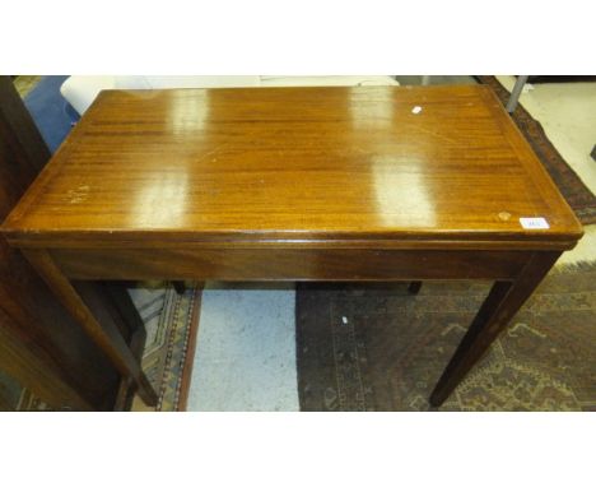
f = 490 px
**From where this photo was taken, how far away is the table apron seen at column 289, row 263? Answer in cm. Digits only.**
83.5

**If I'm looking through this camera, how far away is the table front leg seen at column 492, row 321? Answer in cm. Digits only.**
94.5

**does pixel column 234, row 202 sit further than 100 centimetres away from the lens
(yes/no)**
no

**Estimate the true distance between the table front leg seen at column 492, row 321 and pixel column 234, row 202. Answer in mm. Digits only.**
540

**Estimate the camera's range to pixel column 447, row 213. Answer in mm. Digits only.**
799

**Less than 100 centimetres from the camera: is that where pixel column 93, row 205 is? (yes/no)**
yes

